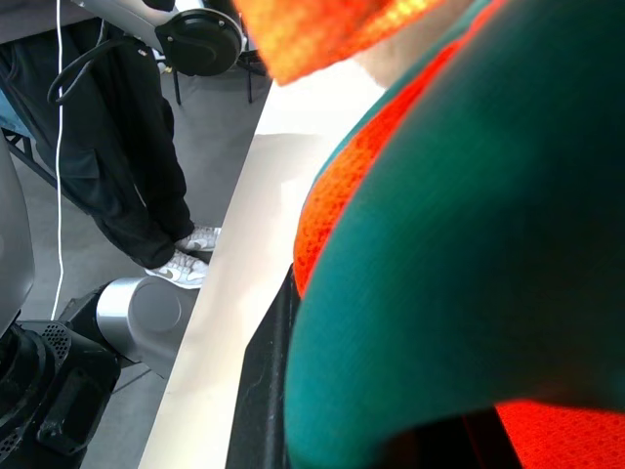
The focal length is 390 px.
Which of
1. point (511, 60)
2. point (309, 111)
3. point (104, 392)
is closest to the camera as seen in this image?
point (511, 60)

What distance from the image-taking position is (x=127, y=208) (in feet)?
3.17

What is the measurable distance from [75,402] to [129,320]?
3.70 inches

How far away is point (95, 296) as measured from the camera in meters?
0.39

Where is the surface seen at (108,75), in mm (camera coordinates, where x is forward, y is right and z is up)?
(826, -431, 343)

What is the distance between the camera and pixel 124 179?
36.14 inches

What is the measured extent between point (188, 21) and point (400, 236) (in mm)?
370

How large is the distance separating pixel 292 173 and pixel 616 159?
0.36m

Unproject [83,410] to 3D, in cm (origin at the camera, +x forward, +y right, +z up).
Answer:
(29.3, -17.3, -13.7)

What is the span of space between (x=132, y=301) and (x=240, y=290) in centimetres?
13.3

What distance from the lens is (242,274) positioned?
1.093ft

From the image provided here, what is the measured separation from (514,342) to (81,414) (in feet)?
1.08

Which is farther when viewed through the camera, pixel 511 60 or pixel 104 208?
pixel 104 208

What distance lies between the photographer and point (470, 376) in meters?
0.06

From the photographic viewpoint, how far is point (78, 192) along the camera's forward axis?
88.6 centimetres

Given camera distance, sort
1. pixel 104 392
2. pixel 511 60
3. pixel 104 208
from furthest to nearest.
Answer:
pixel 104 208 > pixel 104 392 > pixel 511 60

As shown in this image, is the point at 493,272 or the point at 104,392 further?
the point at 104,392

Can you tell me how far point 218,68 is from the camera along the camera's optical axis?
37.7cm

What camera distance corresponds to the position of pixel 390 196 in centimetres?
5.5

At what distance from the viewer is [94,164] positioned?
0.84 meters

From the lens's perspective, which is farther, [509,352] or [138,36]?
[138,36]

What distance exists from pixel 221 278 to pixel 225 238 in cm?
4.4

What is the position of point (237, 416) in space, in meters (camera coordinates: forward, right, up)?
(0.064, -0.012, -0.031)
